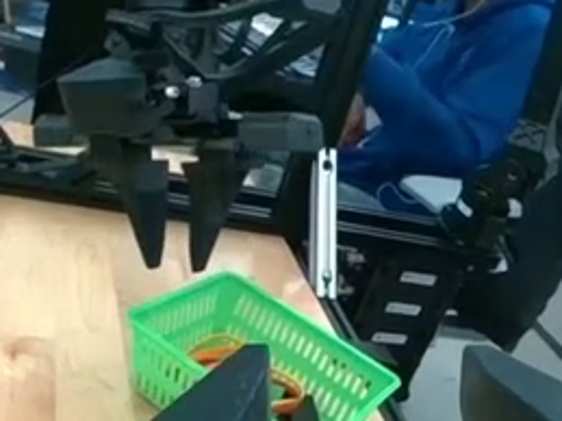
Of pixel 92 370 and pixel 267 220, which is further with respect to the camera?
pixel 267 220

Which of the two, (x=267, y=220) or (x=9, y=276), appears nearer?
(x=9, y=276)

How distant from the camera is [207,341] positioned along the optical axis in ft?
1.663

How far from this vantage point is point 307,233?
0.723 m

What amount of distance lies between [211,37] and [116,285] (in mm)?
227

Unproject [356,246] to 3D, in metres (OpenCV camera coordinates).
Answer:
(0.083, 0.040, 0.768)

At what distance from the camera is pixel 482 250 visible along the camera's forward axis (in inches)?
32.27

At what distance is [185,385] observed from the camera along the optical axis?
0.428 metres

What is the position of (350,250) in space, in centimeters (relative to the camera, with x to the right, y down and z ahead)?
(7.6, 4.5, 76.8)

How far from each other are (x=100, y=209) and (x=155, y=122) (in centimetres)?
29.7

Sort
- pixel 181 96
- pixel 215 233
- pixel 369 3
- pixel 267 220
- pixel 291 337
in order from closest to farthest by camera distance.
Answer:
pixel 181 96 < pixel 215 233 < pixel 291 337 < pixel 369 3 < pixel 267 220

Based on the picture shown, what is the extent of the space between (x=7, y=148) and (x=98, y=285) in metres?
0.192

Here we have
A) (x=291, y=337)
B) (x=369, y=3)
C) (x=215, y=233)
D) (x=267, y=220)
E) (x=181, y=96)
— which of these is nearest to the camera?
(x=181, y=96)

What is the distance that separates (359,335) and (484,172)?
0.776 feet

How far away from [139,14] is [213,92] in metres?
0.060

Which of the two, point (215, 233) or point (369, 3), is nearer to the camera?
point (215, 233)

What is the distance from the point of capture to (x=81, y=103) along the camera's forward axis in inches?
14.92

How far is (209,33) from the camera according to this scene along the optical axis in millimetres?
428

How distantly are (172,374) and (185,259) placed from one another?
21.0 cm

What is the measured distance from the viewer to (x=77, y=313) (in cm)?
51.2

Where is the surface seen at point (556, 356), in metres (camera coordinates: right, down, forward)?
(1.003, 0.534, 2.495)

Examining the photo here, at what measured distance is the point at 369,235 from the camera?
0.765 metres

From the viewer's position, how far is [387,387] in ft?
1.496
